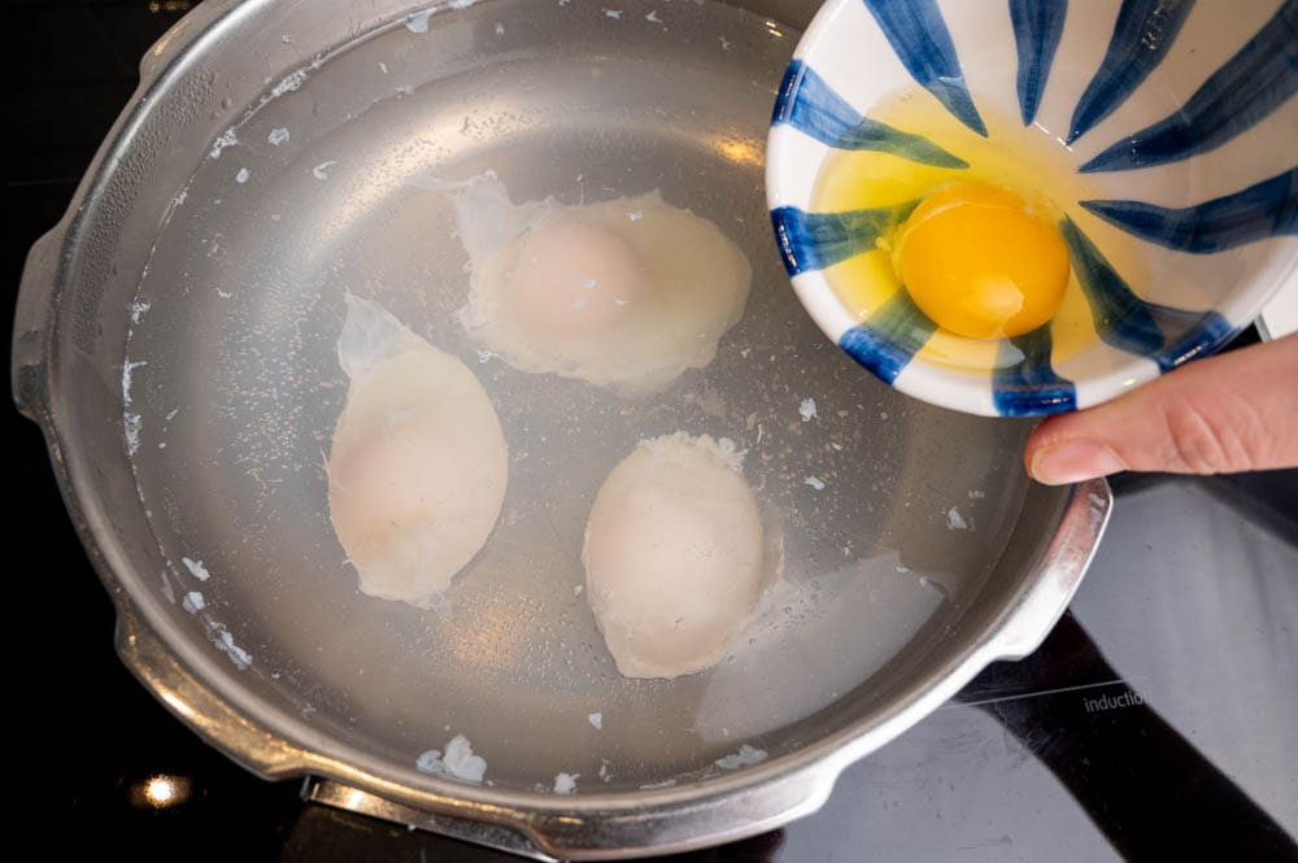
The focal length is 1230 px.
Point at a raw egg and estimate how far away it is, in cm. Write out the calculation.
Position in the image: (966, 231)
Endpoints: (831, 151), (1093, 332)
Size in pixels = √((1093 − 831)² + (332 − 151)²) = 318 px
Actual size ≈ 7.0 cm
Distance from the camera = focal length × actual size / size in pixels = 1230 × 7.0 / 318 = 27.1 cm
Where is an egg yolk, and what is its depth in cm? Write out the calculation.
Position in the image: (981, 261)
Endpoints: (901, 227), (1062, 296)
Size in pixels = √((1062 − 901)² + (296 − 227)²) = 175 px
Actual size ≈ 3.8 cm
Distance from the camera = focal length × actual size / size in pixels = 1230 × 3.8 / 175 = 26.7 cm
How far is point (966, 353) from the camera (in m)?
0.26
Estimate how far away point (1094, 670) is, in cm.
29.7
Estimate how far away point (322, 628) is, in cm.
30.2
